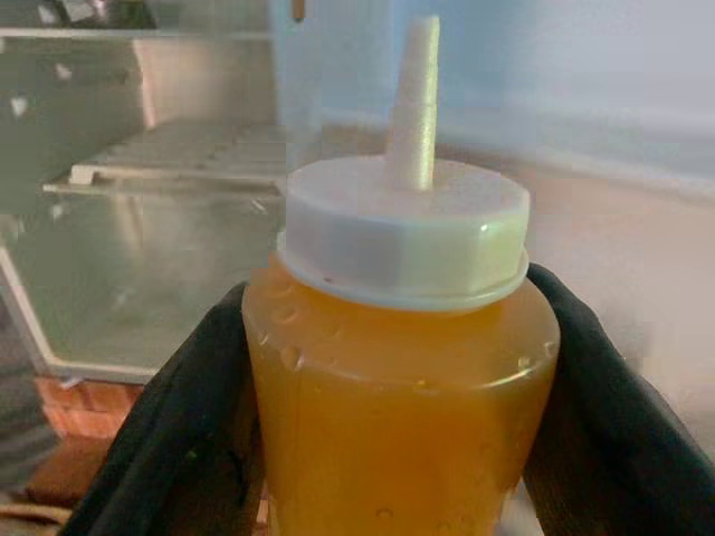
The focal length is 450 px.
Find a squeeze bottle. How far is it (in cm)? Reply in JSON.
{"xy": [403, 334], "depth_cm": 5.8}
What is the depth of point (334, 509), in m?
0.067
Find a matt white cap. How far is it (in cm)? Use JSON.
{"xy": [400, 229], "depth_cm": 5.5}
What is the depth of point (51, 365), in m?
0.619
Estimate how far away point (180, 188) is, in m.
0.542
